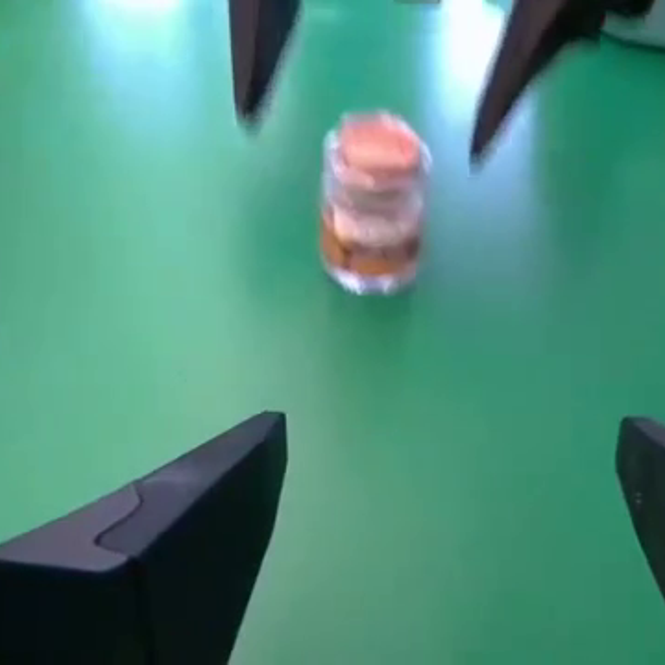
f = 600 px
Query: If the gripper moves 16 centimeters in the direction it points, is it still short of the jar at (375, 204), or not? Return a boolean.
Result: false
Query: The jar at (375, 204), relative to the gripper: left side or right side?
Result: With respect to the fingers, the jar at (375, 204) is located on the left.
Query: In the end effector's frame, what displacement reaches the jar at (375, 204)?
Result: The hand-frame displacement from the fingertips to the jar at (375, 204) is 1.8 centimeters left, 2.9 centimeters up and 11.1 centimeters forward.
